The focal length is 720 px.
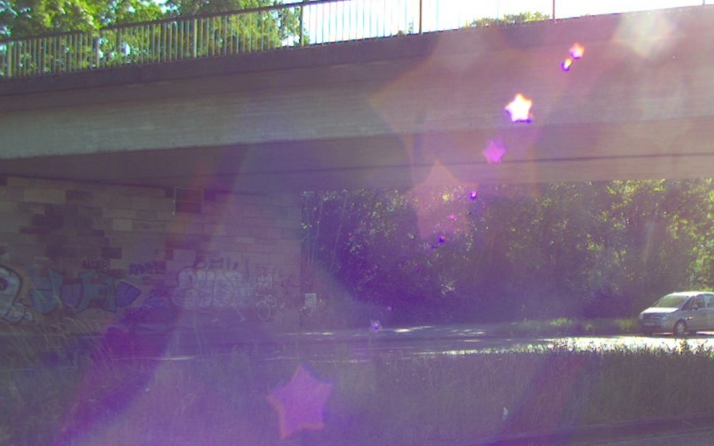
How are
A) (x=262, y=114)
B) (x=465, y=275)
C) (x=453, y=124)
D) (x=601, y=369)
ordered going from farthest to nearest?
(x=465, y=275) → (x=262, y=114) → (x=453, y=124) → (x=601, y=369)

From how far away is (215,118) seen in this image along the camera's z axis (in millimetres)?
16663

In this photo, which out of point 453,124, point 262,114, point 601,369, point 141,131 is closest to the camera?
point 601,369

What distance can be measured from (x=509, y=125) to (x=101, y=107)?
968cm

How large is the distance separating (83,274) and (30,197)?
101 inches

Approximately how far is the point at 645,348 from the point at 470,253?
25183 millimetres

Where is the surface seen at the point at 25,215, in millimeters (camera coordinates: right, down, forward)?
(-9461, -163, 21352)

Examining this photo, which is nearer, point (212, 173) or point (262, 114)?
point (262, 114)

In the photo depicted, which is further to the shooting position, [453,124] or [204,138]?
[204,138]

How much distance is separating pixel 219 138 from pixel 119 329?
802cm

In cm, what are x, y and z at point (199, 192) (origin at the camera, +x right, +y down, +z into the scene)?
(-504, -91, 2370)

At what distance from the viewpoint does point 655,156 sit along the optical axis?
1755 cm

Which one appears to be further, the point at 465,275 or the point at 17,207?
the point at 465,275

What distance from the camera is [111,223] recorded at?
2244 cm

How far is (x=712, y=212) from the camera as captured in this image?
130 feet

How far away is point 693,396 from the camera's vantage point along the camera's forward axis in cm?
745

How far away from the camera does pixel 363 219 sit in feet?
104

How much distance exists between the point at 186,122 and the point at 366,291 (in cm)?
1548

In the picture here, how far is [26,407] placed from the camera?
6551 mm

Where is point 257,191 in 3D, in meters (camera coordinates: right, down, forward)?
(-3.29, -0.98, 24.57)

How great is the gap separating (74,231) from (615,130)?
616 inches

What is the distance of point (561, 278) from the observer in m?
34.6

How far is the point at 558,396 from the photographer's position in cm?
688
